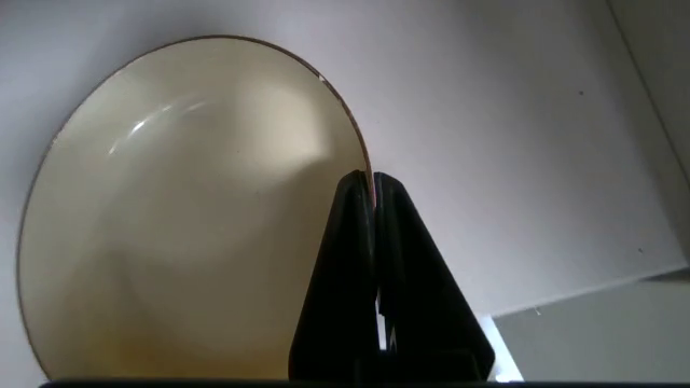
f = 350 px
How far away does point [132, 165] sit from the point where this was shot in mm? Leave out the unit.
160
Guess how far point [533, 274] is from the lens. (Unit: mm) Leave out the unit.
134
Give me the depth of point [248, 262]. (Unit: mm) Leave out the unit.
153
What depth does the camera see point [221, 233] at in mm? Leave out the unit.
156
From the camera, how far is point [507, 124] in mm? Leave out the unit.
147
Camera distance of point [151, 162] in mm? Leave out the unit.
161
